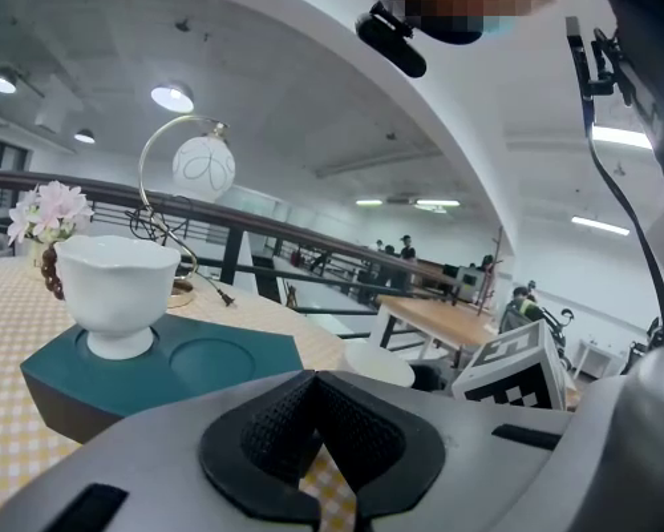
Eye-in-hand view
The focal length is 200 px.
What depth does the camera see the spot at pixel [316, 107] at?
9.1ft
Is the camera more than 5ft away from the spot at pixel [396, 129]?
yes
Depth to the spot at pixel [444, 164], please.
11.3ft
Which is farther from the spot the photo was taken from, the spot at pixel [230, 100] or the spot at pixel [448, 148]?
the spot at pixel [230, 100]
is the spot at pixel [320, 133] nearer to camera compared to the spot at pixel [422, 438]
no
